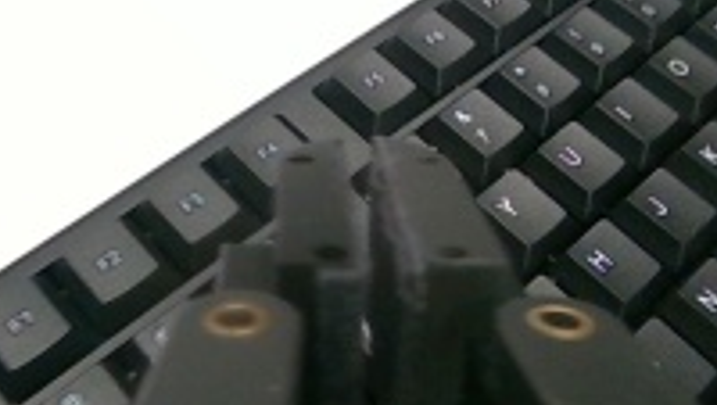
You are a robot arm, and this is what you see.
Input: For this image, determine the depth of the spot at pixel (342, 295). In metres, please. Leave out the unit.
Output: 0.08
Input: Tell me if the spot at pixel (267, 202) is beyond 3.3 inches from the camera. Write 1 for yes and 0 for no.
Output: 1
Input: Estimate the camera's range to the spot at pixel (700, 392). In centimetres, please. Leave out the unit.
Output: 14
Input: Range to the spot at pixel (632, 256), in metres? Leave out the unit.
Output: 0.15
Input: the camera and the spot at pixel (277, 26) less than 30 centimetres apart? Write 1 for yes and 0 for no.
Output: 1
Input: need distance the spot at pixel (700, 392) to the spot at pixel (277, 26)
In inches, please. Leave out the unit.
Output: 5
